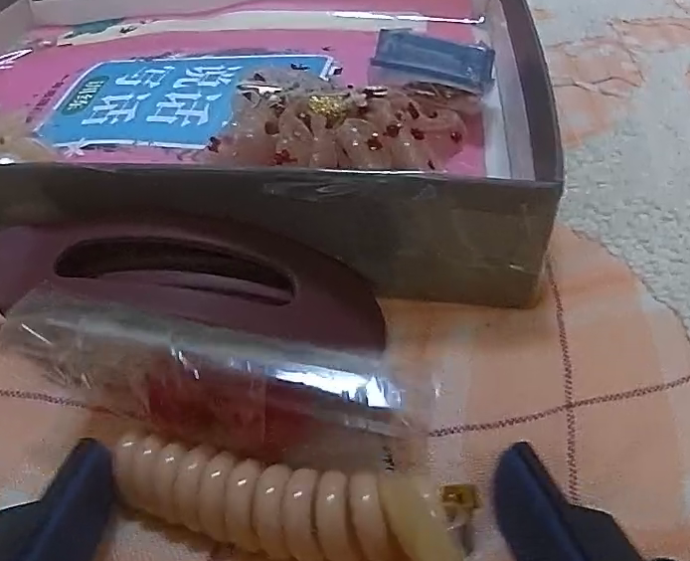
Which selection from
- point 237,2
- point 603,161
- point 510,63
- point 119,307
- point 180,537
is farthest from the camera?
point 237,2

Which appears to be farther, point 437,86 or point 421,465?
point 437,86

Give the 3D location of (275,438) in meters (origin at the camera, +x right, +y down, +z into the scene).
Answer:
(-0.012, 0.028, 0.107)

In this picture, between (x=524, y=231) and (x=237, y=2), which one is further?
(x=237, y=2)

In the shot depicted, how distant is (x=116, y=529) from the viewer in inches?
4.17

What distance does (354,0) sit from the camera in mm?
315

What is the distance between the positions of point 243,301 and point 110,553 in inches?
2.49

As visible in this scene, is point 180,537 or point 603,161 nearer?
point 180,537

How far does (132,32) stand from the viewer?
1.044 feet

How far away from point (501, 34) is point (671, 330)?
176 millimetres

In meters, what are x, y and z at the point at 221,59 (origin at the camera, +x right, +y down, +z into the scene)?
(-0.058, -0.107, 0.276)

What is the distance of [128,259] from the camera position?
145mm

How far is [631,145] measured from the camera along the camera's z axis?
210 mm

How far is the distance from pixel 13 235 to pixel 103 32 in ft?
0.75

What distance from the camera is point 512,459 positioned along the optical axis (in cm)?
10.4

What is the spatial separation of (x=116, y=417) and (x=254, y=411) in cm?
4.3

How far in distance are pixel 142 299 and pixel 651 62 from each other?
269mm

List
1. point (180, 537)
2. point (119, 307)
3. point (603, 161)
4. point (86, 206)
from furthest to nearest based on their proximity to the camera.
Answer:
point (603, 161) > point (86, 206) > point (119, 307) > point (180, 537)

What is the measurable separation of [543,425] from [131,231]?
10.8 centimetres

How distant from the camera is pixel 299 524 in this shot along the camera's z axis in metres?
0.10

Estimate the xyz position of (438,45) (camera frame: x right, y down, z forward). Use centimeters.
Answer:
(3.6, -8.7, 21.3)

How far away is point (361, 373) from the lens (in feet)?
0.36

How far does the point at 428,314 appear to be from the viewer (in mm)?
155
